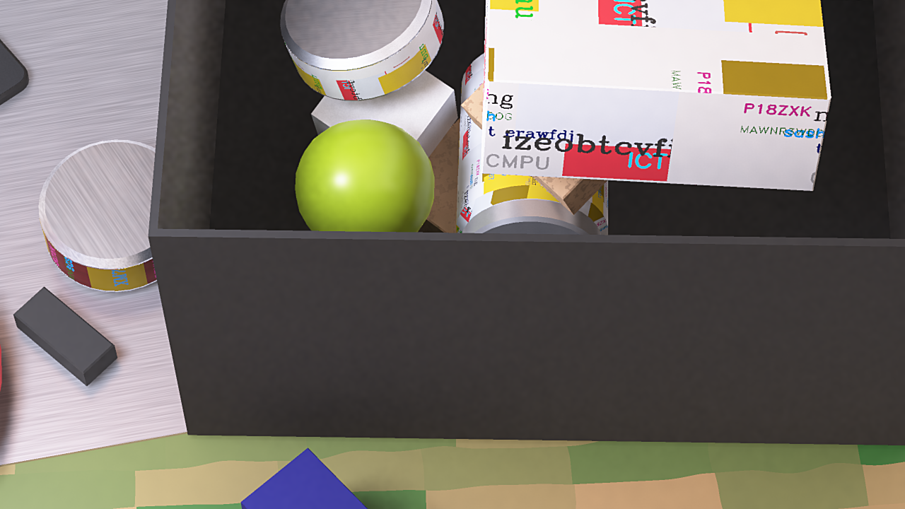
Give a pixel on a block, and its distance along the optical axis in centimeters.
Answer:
(65,336), 149.5 centimeters

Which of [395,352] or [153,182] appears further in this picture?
[395,352]

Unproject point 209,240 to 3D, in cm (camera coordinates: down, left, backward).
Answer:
(-0.7, 11.7, -129.5)

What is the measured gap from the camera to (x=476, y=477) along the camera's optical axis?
1.474 metres

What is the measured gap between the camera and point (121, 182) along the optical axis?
1524mm

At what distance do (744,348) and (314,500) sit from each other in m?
0.237

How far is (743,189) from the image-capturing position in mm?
1558

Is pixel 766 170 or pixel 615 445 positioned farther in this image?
pixel 615 445

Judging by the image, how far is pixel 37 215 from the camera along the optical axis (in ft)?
5.098

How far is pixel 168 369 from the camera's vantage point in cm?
150.4

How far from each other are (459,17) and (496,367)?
0.962 ft

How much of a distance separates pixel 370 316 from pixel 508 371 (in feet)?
0.302

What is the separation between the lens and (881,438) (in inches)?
58.01

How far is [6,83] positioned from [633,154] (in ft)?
1.448

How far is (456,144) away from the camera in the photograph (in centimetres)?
153.2

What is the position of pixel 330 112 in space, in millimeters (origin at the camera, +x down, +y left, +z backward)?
(-78, 67, -1470)

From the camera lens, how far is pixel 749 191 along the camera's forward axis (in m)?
1.557
